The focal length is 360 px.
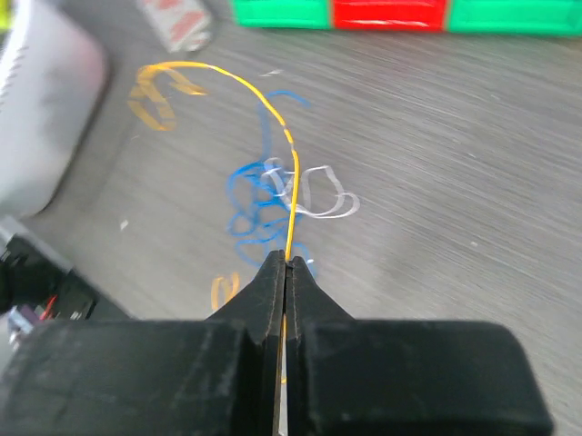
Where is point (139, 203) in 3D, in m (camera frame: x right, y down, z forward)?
(-0.214, -0.020, 0.496)

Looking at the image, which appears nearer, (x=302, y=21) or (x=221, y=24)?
(x=302, y=21)

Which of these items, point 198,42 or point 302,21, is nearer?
point 302,21

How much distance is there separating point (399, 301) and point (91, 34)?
1.967 ft

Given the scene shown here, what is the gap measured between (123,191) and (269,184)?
22.7 centimetres

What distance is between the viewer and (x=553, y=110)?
0.34 m

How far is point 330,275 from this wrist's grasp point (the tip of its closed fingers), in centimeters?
26.1

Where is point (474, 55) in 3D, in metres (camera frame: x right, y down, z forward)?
(0.192, -0.171, 0.373)

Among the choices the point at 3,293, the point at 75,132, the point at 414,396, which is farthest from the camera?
the point at 75,132

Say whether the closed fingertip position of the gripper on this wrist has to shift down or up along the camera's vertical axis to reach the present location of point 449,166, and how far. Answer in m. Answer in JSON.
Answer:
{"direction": "up", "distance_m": 0.071}

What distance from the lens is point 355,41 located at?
417mm

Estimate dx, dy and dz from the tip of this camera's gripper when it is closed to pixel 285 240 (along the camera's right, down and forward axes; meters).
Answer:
(-0.005, 0.009, 0.273)

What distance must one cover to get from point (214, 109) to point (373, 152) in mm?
218

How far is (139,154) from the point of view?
1.652ft

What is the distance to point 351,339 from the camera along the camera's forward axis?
34 millimetres

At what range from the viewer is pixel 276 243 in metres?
0.43

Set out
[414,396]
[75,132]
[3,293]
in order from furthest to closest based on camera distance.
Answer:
[75,132], [3,293], [414,396]

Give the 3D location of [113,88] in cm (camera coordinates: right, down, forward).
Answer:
(-26.9, -19.4, 53.1)

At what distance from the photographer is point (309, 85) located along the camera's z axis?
430mm

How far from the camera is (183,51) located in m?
0.47

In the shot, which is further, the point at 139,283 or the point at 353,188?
the point at 139,283

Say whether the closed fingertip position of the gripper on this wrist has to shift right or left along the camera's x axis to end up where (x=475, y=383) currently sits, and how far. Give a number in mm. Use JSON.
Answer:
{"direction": "right", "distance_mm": 19}

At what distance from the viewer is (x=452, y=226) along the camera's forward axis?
0.37 metres

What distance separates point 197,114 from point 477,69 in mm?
340

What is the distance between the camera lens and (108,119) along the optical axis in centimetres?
52.8

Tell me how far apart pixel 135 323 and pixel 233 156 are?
1.423ft

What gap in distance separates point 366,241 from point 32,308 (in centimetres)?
52.3
